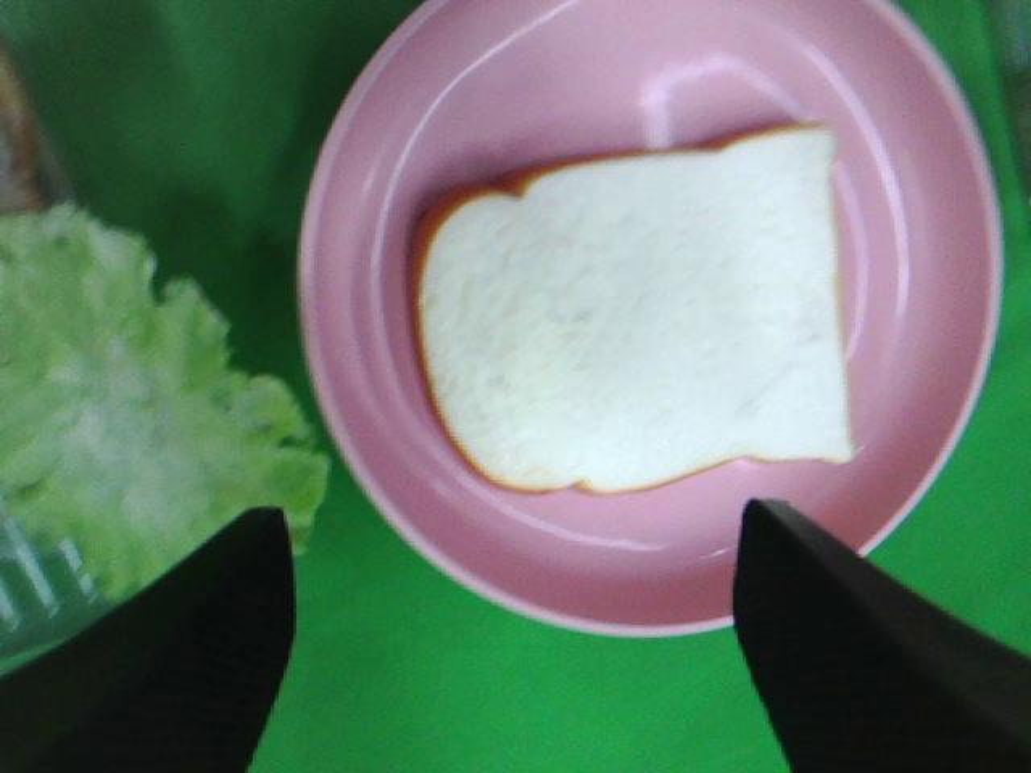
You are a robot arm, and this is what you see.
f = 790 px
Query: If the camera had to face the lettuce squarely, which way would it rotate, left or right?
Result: Left.
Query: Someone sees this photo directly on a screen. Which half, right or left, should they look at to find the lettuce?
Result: Left.
